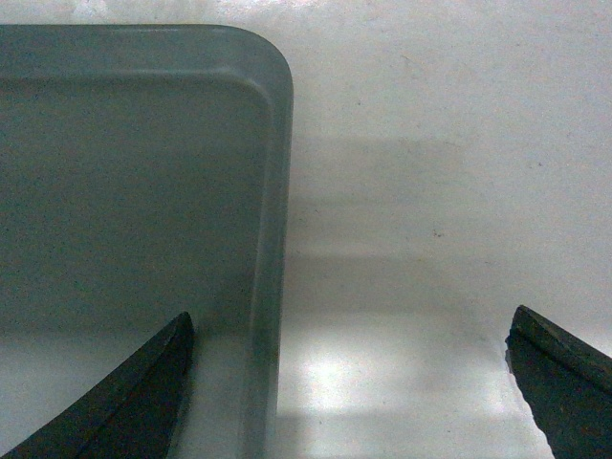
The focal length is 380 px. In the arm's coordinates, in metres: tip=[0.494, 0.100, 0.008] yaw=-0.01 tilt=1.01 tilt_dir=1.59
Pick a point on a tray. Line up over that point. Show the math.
Tray: at (125, 163)
Going straight down, the gripper lands at: (346, 325)
Gap right in the picture ≈ -0.074 m
Gap up in the picture ≈ 0.053 m
Picture right, in the arm's axes = (cos(yaw), sin(yaw)) = (cos(-0.01), sin(-0.01)) = (1.000, -0.010)
Picture up, in the arm's axes = (-sin(yaw), cos(yaw)) = (0.010, 1.000)
Move = gap right × picture right + gap up × picture up = -0.074 × (1.000, -0.010) + 0.053 × (0.010, 1.000) = (-0.073, 0.054) m
New position = tip + move = (0.494, 0.100) + (-0.073, 0.054) = (0.421, 0.154) m
Length of the move = √((-0.073)² + 0.054²) = 0.091 m
Already lined up (within 0.02 m)? 0.091 ≥ 0.02, so no
